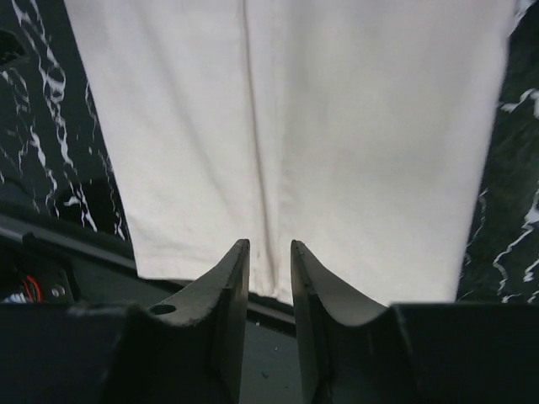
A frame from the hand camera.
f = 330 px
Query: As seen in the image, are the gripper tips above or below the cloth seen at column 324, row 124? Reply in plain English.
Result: In the image, the gripper tips are below the cloth seen at column 324, row 124.
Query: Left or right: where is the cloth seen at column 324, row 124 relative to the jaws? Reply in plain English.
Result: Right, judging by the image.
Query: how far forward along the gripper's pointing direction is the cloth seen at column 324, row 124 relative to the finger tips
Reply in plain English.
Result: Approx. 7.3 centimeters.
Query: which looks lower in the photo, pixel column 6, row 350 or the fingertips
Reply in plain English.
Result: In the photo, pixel column 6, row 350 appears lower than the fingertips.
